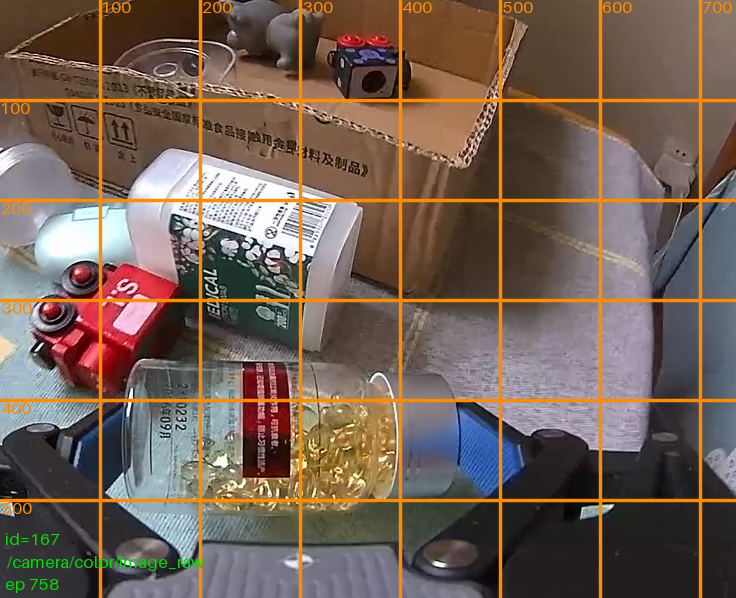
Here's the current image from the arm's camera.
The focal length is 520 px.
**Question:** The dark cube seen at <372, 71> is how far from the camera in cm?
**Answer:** About 31.9 centimeters.

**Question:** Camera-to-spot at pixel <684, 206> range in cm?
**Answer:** About 93.6 centimeters.

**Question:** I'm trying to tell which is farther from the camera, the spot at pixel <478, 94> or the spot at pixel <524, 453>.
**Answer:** The spot at pixel <478, 94>.

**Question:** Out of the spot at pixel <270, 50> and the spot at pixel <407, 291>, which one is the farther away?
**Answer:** The spot at pixel <270, 50>.

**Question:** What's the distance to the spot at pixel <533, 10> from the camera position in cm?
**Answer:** About 88.1 centimeters.

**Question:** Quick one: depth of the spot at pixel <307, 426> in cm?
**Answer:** About 12.5 centimeters.

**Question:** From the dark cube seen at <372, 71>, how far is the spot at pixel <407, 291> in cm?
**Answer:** About 16.6 centimeters.

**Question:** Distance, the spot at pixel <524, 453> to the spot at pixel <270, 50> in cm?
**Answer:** About 34.4 centimeters.

